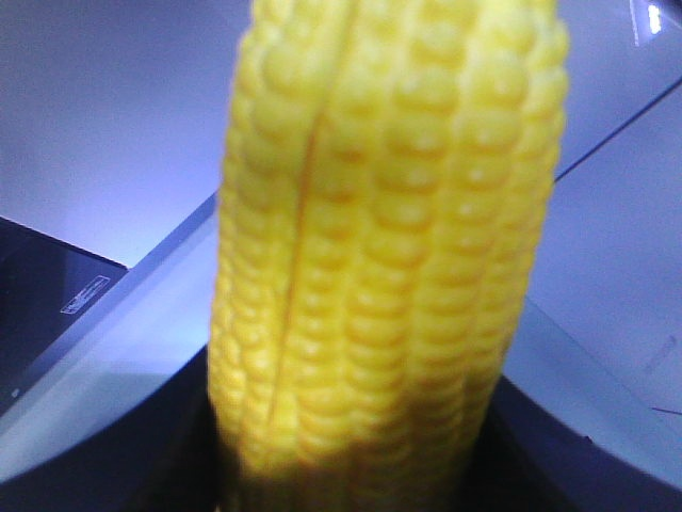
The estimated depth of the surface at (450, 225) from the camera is 0.068 m.
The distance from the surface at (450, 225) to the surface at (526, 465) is 0.034 m.
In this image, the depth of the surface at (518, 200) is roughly 0.071 m.
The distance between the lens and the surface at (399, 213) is 0.067 m.
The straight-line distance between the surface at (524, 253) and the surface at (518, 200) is 0.010 m.
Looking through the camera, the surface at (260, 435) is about 0.080 m away.
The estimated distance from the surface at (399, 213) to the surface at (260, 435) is 0.040 m.
